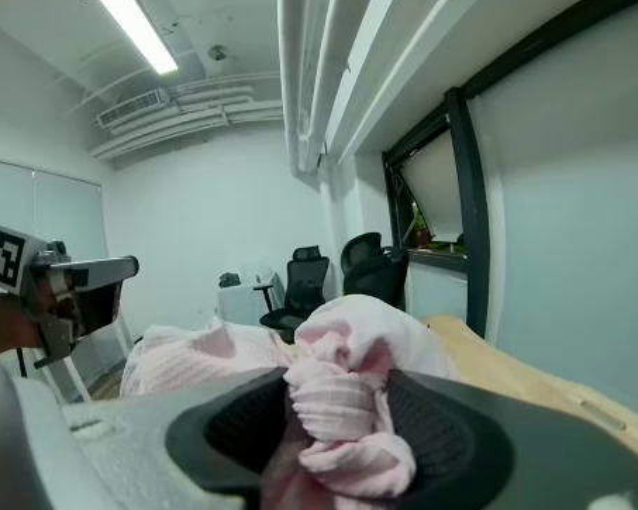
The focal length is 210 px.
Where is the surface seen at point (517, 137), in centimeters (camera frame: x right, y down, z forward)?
(82.0, -51.2, 61.8)

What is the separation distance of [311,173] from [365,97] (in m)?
1.688

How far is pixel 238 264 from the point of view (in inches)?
113.29

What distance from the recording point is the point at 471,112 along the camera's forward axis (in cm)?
80.9

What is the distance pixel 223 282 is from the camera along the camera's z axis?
2388 millimetres

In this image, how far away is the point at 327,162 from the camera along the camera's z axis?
2438 mm

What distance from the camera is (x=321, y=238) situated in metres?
2.957

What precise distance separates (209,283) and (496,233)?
3201 mm

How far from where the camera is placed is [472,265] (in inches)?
36.19

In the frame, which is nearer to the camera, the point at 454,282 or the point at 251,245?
the point at 454,282

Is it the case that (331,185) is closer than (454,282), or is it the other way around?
(454,282)

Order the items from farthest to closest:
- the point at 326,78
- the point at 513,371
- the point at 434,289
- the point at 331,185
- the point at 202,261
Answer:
1. the point at 202,261
2. the point at 331,185
3. the point at 434,289
4. the point at 326,78
5. the point at 513,371

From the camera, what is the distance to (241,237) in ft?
9.369

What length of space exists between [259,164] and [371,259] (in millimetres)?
2572

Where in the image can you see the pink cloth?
(344, 434)

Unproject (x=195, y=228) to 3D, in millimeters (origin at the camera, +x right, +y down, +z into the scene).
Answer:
(-1739, -374, 2790)

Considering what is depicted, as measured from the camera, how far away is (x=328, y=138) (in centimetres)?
210.4

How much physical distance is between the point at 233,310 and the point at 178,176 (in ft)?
6.848
